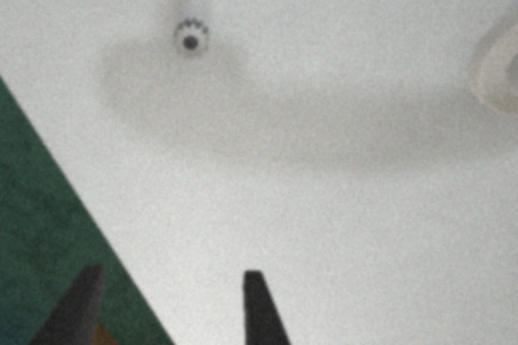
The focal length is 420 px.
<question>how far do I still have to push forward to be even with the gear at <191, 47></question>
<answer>About 24.4 centimetres, forward only.</answer>
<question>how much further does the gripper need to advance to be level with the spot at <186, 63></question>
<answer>Close to 25.7 centimetres.</answer>
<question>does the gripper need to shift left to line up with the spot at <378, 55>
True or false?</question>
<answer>False.</answer>
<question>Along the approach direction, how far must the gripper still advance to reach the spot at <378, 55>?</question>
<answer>Roughly 25.7 centimetres.</answer>
